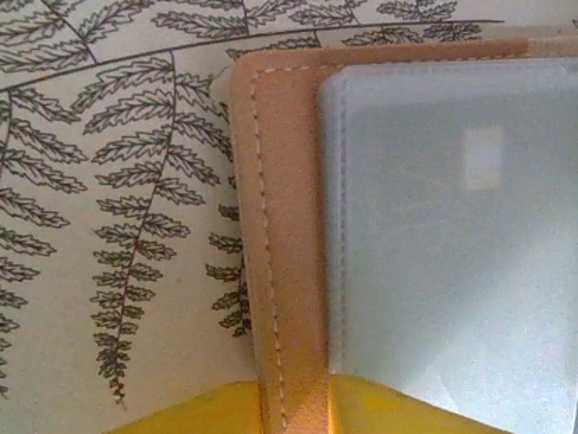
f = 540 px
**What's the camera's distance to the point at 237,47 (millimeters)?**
~88 mm

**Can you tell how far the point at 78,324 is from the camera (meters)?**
~0.09 m

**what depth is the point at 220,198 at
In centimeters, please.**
~9 cm

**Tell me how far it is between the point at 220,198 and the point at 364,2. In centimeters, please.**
~4 cm

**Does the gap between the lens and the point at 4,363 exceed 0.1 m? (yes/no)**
no

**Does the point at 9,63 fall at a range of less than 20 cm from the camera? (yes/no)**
yes

